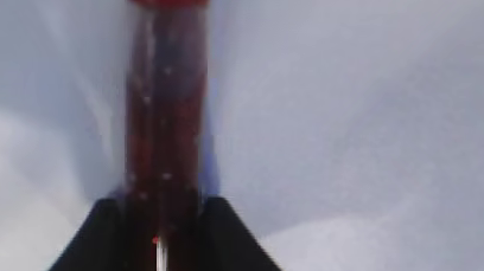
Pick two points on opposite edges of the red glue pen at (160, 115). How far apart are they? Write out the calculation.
True size ≈ 1.4 cm
Edge pixels: (126, 115), (202, 116)
Apparent size = √((202 - 126)² + (116 - 115)²) = 76 px
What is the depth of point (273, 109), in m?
0.112
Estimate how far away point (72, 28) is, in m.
0.107
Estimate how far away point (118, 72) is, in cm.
11.0
